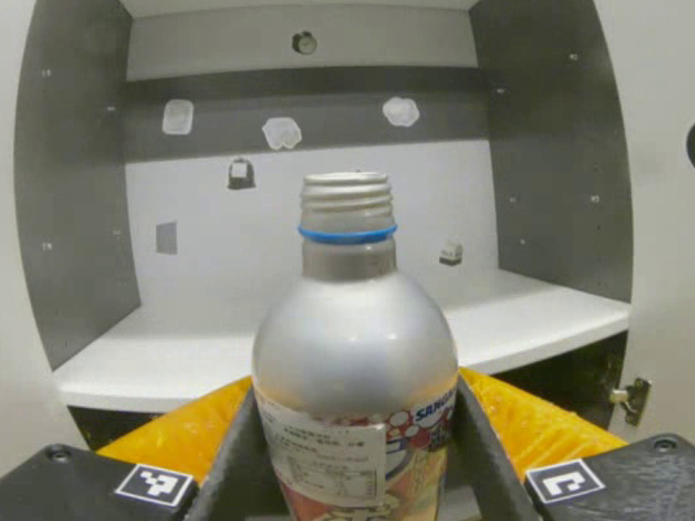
Q1. Quick one: depth of the spot at (x=259, y=302)?
A1. approximately 19.9 in

Q2. Which one is deeper in the image, the spot at (x=554, y=317) or the spot at (x=474, y=415)?
A2. the spot at (x=554, y=317)

Q3. Which is nearest the camera out of the spot at (x=654, y=270) and the spot at (x=517, y=283)?
A3. the spot at (x=654, y=270)

Q4. Find the depth of the spot at (x=156, y=439).
A4. approximately 4.1 in

Q5. If I drew a straight line from the spot at (x=259, y=302) to the spot at (x=654, y=270), how long would it be?
A5. approximately 16.7 in

Q6. distance from camera to the spot at (x=163, y=470)?
A6. approximately 3.2 in

